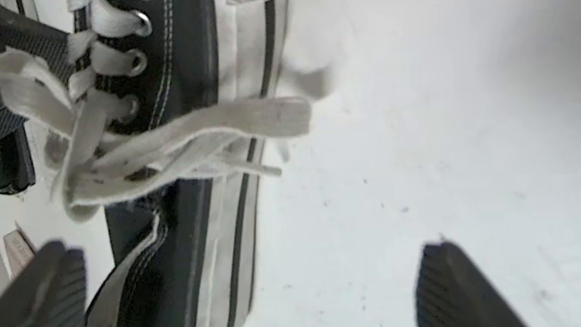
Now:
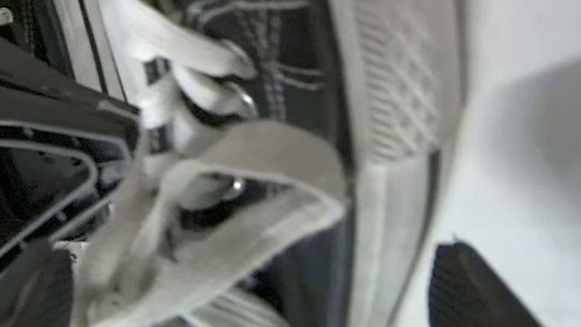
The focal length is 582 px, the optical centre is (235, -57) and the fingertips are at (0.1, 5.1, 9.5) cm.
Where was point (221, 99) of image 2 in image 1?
out of view
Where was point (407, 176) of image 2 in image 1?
[250, 17]
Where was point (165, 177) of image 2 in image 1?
[87, 54]
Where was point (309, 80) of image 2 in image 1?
out of view
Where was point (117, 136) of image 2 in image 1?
[53, 42]
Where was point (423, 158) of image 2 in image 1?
[261, 3]
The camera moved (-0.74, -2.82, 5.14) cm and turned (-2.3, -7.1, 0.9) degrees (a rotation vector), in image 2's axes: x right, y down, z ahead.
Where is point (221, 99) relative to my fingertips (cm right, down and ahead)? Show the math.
Match in image 1: out of view, so can't triangulate
Depth: about 12.5 cm
Right of the camera: about -0.3 cm
Down from the camera: about 3.1 cm
Offset = (right, down, depth) - fingertips = (-0.3, 3.1, 12.5) - (0.1, 5.1, 9.5) = (-0.4, -2.0, 3.0) cm
Would the fingertips close on that exact spot? no
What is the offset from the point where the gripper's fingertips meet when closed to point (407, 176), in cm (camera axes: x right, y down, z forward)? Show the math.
Match in image 1: (250, 17)
Lens distortion: small
Corrected for the turn = (250, 17) rotated by (2.3, 7.1, -0.9) degrees = (324, -7)
Shift in y = -7 - 176 = -183 px
Pixels from centre = -7 - (-57) = 50 px
Depth = (focal length * move down - pixels from centre * move ahead) / shift = (582 * (-2.82) - 50 * 5.14) / (-183) = (-1641.24 - 257) / (-183) = -1898.24 / (-183) = 10.4 cm
Right of the camera: about 3.1 cm
Down from the camera: about 3.9 cm
Offset = (right, down, depth) - fingertips = (3.1, 3.9, 10.4) - (0.1, 5.1, 9.5) = (3.0, -1.2, 0.9) cm
Would the fingertips close on that exact spot? maybe
